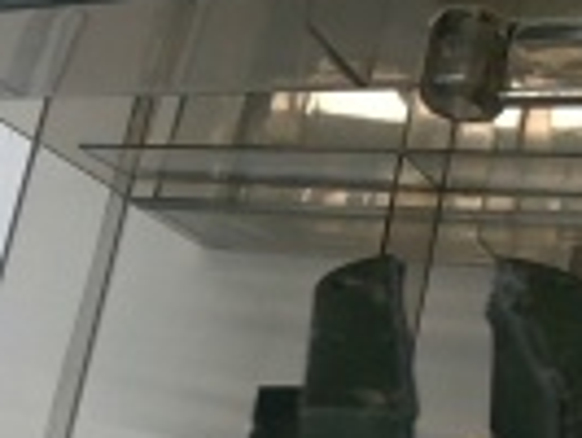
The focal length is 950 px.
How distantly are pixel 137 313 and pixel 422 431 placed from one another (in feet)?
0.280

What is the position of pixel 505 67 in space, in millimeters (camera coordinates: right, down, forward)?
(26, -18, 115)

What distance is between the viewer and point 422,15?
0.116 m

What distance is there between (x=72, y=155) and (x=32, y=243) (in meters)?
0.019

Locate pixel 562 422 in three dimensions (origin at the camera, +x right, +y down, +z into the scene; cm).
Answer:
(2.1, 1.6, 7.2)

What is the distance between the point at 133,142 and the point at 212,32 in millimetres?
55

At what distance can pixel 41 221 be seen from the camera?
0.612 feet

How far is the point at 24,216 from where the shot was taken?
183 mm

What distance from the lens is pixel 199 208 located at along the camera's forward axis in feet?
0.654

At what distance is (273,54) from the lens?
0.135m

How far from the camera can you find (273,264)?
0.747 ft

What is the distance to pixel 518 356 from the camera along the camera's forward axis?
0.086 metres

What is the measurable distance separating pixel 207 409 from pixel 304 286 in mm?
36

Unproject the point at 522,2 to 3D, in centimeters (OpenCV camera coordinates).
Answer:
(2.7, -2.4, 10.8)

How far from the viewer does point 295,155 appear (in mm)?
174

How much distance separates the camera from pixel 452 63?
11.3 centimetres
